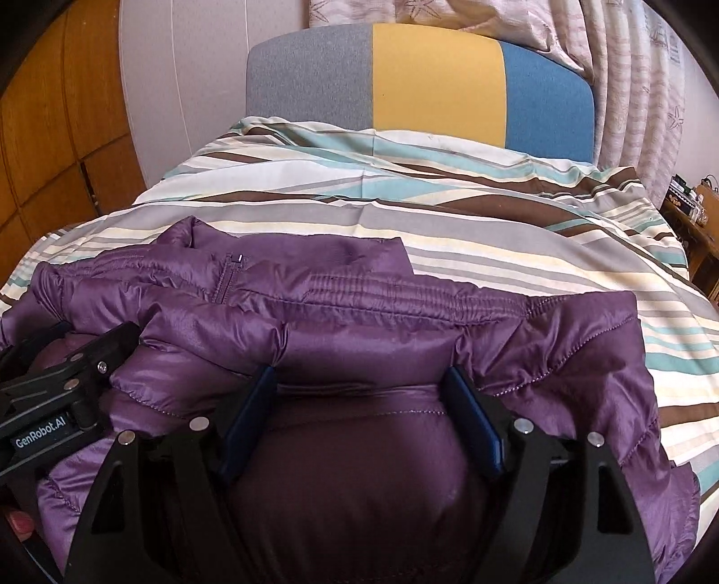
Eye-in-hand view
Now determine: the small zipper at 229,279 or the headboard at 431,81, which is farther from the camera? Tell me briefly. The more distant is the headboard.
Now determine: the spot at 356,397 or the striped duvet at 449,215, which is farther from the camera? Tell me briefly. The more distant is the striped duvet at 449,215.
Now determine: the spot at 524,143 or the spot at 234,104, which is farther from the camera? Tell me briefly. The more distant is the spot at 234,104.
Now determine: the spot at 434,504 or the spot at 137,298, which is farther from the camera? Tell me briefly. The more distant is the spot at 137,298.
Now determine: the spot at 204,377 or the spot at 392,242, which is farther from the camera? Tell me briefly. The more distant is the spot at 392,242.
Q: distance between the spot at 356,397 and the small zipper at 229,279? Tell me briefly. 8.5 cm
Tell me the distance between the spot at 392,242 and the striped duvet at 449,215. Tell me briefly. Around 11.5 cm.
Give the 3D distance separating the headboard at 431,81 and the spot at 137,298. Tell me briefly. Just about 79.7 cm.
